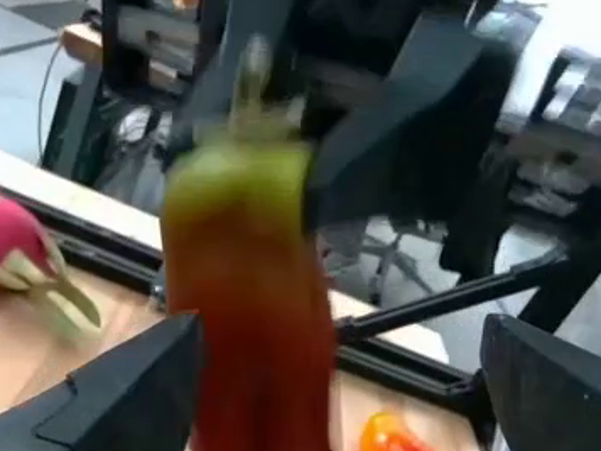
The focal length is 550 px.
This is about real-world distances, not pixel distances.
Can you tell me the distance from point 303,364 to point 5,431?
0.236 feet

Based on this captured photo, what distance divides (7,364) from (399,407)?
1.356ft

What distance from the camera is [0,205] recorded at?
495 mm

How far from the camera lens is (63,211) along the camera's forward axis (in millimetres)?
645

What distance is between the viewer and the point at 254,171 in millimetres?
118

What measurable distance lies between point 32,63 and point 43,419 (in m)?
3.968

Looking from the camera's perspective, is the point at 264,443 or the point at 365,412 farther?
the point at 365,412

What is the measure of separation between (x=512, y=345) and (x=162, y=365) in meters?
0.058

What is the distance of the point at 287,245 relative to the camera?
118 mm

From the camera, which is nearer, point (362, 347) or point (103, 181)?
point (362, 347)

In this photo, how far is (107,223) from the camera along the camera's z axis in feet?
2.225

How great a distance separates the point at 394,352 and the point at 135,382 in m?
0.648

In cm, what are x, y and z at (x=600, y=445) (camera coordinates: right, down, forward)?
(3.9, 2.9, 7.0)

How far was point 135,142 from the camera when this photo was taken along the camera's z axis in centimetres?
246.4

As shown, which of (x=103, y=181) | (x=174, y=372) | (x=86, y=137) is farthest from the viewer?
(x=103, y=181)

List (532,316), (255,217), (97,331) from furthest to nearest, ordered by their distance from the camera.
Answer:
(532,316) → (97,331) → (255,217)

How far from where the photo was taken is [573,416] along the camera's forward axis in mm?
76

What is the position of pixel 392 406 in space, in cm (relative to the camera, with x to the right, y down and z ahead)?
(10.7, 21.1, 62.8)

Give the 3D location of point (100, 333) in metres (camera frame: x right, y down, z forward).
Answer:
(-0.195, 0.106, 0.529)

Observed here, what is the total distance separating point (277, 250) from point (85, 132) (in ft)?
6.141

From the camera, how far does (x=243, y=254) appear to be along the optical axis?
0.118 meters

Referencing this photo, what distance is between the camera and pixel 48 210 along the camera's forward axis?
0.636 metres
